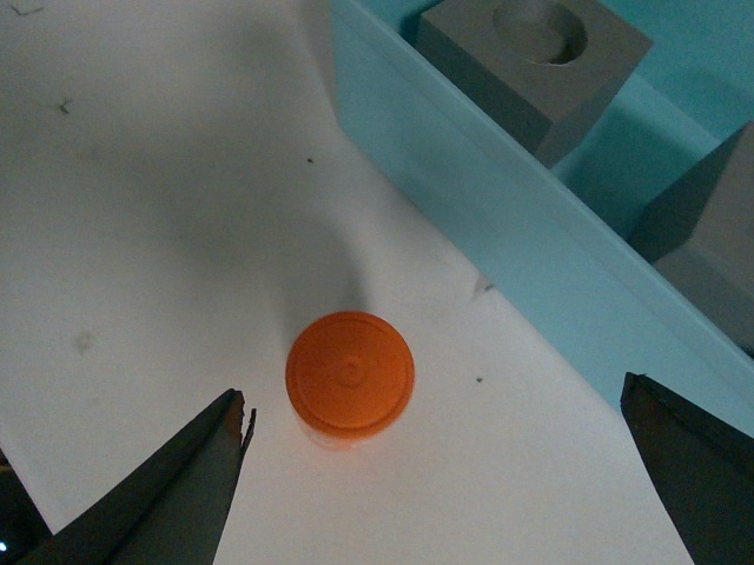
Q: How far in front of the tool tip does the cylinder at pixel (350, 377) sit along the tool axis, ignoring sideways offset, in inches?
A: Still 2.0 inches.
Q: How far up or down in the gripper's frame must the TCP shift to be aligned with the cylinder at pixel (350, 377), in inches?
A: The gripper should go 1.5 inches down.
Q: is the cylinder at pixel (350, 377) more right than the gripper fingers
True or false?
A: False.
